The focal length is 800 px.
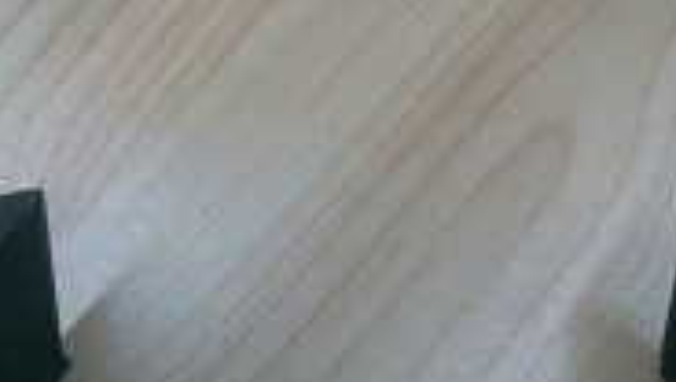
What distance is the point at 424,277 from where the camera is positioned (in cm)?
10.7

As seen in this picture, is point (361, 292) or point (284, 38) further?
point (284, 38)

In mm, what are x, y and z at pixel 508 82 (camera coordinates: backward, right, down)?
(-123, 26, -16)

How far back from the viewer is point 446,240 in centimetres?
11.0

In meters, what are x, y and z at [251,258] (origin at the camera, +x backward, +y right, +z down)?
(-0.108, -0.012, 0.009)

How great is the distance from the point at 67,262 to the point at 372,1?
6.3 cm

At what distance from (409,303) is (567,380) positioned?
0.022 metres

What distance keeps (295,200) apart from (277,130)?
0.012 metres

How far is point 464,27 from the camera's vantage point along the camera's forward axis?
128mm

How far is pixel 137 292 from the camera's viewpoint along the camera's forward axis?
10.4 cm

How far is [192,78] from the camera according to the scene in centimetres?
12.1

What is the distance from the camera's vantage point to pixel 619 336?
0.104 m

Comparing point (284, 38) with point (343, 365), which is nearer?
point (343, 365)

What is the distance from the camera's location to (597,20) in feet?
0.427

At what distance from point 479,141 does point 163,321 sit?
5.2 centimetres

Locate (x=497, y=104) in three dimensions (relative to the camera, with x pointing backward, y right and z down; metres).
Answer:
(-0.121, 0.024, -0.013)

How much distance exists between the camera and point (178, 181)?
11.3cm

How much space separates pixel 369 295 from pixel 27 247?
0.044 m

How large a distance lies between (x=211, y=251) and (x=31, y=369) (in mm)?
32

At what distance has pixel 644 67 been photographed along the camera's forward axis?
126mm
